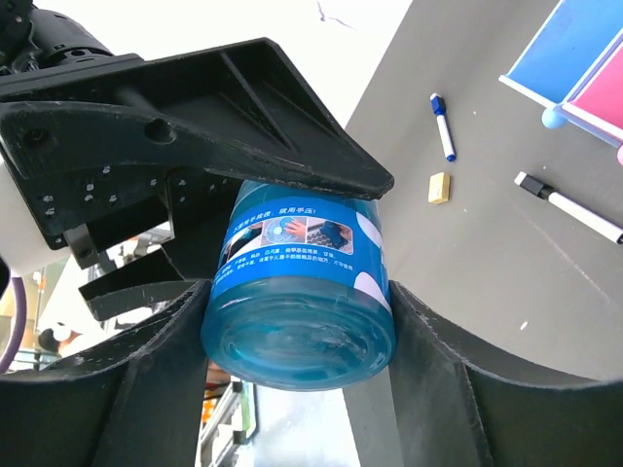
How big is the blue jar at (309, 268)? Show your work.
Physical size ≈ 6.8 cm
Edge pixels: (290, 389), (322, 194)
Apparent size = √((322 - 290)² + (389 - 194)²) = 198 px
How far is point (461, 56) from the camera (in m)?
0.489
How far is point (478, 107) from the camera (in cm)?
44.0
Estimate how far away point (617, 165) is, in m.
0.289
